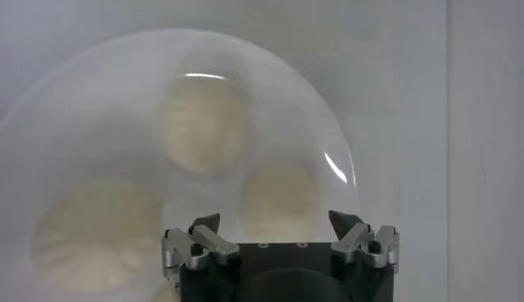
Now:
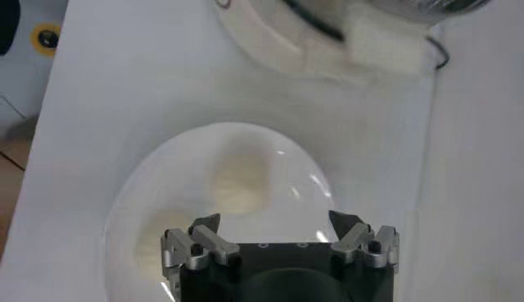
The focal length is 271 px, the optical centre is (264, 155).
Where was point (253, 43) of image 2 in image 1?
out of view
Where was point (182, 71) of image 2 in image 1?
out of view
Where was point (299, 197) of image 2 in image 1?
[298, 138]
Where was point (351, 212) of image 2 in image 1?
[371, 156]
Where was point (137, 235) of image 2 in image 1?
[47, 219]
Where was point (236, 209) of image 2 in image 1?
[208, 164]
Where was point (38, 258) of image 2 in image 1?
out of view
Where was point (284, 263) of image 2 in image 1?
on the gripper
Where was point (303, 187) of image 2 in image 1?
[302, 123]
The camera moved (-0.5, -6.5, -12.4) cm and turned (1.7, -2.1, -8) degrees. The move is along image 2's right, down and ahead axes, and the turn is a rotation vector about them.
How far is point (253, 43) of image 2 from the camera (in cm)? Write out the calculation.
Match in image 1: out of view, so can't triangulate
Depth ≈ 36.0 cm
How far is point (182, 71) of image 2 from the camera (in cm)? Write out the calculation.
Match in image 1: out of view, so can't triangulate
Depth ≈ 35.7 cm
